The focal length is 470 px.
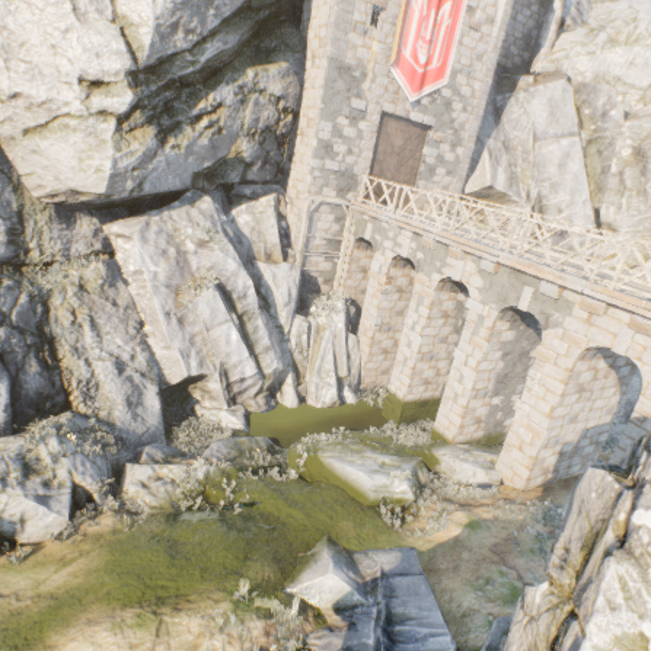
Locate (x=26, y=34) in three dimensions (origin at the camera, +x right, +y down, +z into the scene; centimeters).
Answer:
(-896, -876, 1485)

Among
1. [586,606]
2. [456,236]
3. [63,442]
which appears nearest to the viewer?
[586,606]

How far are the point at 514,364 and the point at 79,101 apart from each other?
55.3 ft

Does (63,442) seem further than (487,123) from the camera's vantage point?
No

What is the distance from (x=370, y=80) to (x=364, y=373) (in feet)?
41.6

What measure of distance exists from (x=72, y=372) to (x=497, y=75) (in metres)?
26.4

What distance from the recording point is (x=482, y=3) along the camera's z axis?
21.1m

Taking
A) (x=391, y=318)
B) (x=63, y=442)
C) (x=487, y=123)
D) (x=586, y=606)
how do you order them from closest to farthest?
(x=586, y=606)
(x=63, y=442)
(x=391, y=318)
(x=487, y=123)

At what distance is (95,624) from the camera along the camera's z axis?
9353mm

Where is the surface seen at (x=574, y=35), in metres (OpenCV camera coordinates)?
(14.64, -16.94, 26.99)

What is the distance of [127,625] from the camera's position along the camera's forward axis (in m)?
9.25

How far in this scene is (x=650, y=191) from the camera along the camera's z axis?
25.1 m

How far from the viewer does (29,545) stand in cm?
1182

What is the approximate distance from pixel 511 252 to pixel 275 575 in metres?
11.6

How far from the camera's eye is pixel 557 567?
4.25 metres

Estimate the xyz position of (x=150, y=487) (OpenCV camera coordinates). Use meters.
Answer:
(-4.94, 4.62, 13.44)

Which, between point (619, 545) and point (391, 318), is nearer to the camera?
point (619, 545)

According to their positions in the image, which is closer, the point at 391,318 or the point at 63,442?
the point at 63,442

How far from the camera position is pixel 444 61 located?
21174mm

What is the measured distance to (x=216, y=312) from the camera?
1781 centimetres

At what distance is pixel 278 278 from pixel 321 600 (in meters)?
13.1

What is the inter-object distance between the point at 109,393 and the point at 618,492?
1541cm

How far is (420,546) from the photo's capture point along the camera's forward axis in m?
11.7
